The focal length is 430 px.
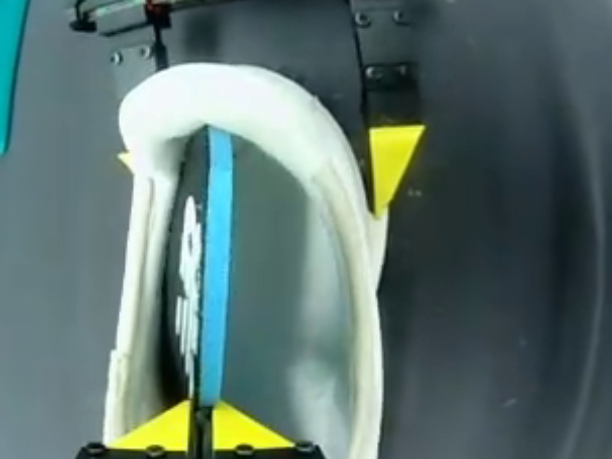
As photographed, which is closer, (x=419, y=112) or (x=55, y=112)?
(x=419, y=112)

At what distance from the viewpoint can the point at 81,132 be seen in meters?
0.22

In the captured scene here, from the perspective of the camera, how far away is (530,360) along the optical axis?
0.587 ft

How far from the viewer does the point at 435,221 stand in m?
0.19

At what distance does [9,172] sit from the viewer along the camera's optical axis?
0.753ft

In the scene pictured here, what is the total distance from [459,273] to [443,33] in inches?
4.52

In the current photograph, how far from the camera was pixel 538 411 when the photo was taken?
17.6 cm

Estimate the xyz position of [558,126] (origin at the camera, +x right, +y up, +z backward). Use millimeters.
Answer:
(128, 50, -180)

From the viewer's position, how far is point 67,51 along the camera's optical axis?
225 millimetres

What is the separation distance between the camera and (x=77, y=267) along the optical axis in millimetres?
218

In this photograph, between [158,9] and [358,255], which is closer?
[358,255]

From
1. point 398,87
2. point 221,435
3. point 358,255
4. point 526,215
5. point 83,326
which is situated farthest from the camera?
point 83,326

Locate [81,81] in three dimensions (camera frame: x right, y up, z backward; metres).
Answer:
(-0.131, 0.092, -0.222)

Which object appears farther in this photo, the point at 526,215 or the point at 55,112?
the point at 55,112

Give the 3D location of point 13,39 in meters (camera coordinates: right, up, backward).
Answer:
(-0.195, 0.138, -0.224)

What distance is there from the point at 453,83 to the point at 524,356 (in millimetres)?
131

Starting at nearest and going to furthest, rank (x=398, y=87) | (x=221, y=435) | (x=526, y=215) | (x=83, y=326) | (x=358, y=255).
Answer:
(x=221, y=435)
(x=358, y=255)
(x=398, y=87)
(x=526, y=215)
(x=83, y=326)

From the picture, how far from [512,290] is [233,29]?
18.9 cm

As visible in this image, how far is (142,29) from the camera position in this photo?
14.7 cm

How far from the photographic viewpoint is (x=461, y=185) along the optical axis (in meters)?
0.19

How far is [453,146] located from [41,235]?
23.5 cm

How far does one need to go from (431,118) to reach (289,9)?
0.297ft

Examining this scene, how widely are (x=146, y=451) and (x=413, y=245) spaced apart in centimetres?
14.3
